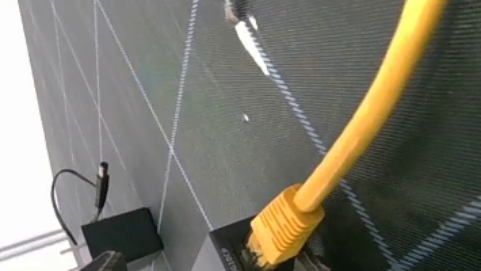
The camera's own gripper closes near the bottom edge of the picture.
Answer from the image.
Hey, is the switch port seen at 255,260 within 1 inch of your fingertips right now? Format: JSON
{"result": true}
